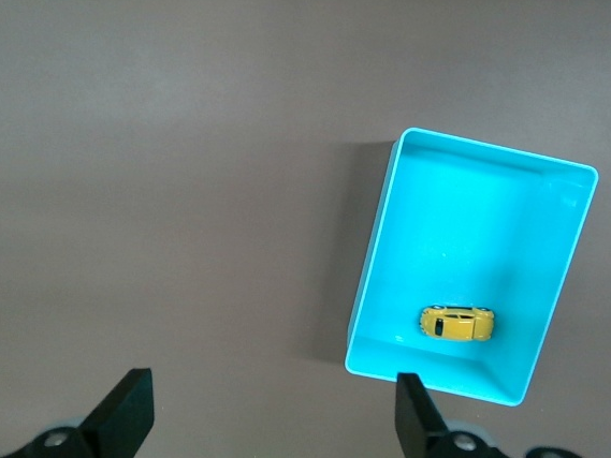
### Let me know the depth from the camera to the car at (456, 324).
Approx. 59.0 centimetres

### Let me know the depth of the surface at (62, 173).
Approx. 61.2 centimetres

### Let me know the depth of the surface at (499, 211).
Approx. 59.7 centimetres

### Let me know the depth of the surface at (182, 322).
Approx. 64.3 centimetres

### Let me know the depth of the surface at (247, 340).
Approx. 64.4 centimetres

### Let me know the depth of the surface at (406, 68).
Approx. 57.0 centimetres

